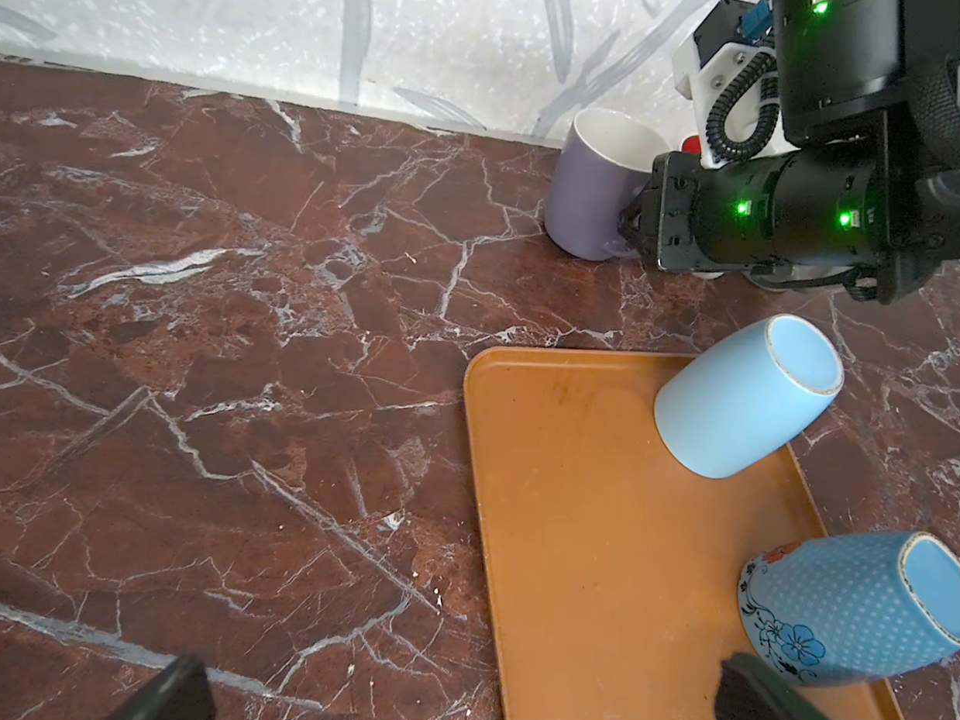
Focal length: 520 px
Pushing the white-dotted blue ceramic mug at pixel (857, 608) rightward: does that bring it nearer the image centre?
No.
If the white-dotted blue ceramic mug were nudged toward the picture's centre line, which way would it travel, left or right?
Left.
